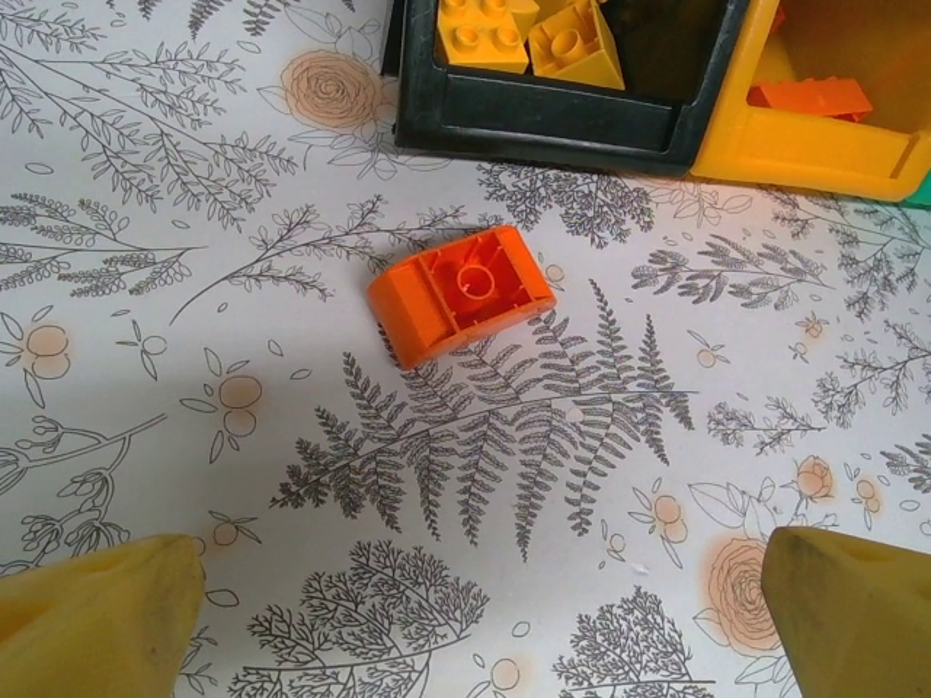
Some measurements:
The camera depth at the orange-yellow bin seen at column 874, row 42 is 0.269 meters.
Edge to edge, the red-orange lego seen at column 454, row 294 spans 0.033 meters.
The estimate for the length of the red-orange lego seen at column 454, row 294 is 0.058 meters.
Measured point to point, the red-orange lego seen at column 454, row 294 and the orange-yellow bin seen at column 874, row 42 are 0.249 meters apart.
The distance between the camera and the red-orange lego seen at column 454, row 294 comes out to 0.193 meters.
